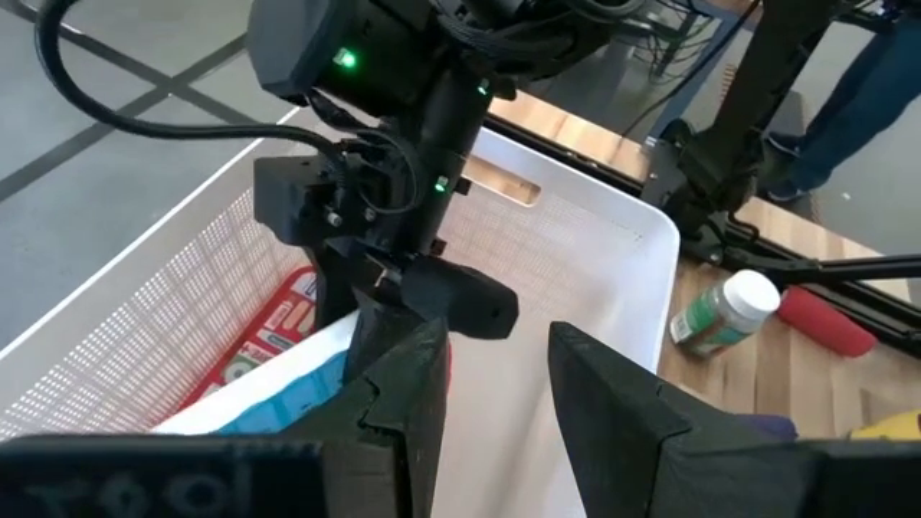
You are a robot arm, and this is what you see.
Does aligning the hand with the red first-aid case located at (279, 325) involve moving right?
no
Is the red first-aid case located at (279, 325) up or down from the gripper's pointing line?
down
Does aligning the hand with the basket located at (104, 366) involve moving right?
no
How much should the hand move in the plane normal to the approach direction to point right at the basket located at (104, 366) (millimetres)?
left: 217 millimetres / down: 90 millimetres
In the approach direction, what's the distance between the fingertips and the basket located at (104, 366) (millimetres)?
131 millimetres
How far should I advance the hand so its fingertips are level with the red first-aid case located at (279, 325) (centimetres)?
24 centimetres
